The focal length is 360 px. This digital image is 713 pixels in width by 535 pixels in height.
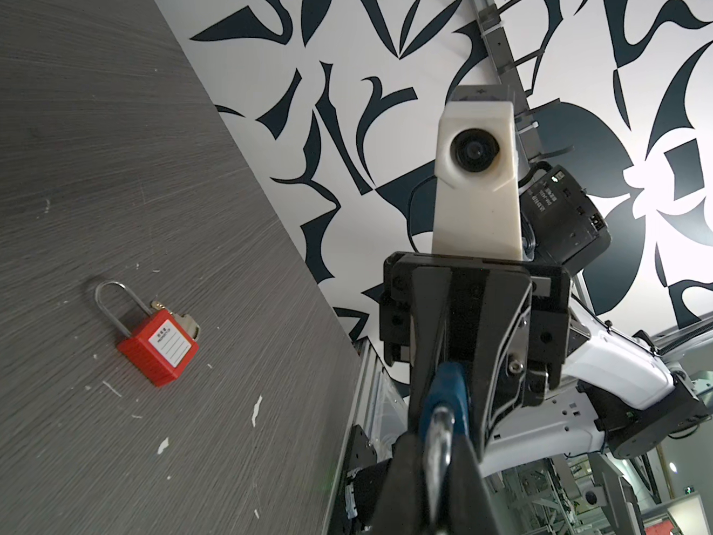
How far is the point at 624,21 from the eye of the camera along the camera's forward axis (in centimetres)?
50.5

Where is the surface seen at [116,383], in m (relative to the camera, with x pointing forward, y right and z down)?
(0.315, -0.171, 0.080)

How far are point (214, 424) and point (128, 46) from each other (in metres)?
0.414

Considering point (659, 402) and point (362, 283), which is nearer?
point (659, 402)

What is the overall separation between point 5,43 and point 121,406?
284 mm

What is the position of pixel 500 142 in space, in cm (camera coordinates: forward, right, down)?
(14.1, 6.1, -4.9)

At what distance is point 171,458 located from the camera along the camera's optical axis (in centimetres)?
32.7

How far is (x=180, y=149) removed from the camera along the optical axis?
488mm

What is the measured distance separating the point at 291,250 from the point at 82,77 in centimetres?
32.4

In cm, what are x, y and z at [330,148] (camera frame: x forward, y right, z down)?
(66.3, -3.9, -20.0)

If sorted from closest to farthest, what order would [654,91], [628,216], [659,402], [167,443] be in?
[167,443] < [659,402] < [654,91] < [628,216]

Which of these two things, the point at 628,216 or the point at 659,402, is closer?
the point at 659,402

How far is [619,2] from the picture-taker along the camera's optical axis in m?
0.498

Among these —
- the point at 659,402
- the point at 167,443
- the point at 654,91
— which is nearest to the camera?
the point at 167,443

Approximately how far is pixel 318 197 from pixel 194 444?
1.452ft

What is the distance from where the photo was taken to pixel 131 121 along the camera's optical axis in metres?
0.434

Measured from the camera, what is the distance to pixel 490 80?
0.576 meters

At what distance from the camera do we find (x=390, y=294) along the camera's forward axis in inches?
7.77

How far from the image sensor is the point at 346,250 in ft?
2.382

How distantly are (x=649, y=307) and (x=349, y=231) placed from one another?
639mm

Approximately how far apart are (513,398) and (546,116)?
0.575 meters

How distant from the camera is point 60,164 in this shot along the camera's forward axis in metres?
0.346

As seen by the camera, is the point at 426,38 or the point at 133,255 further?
the point at 426,38
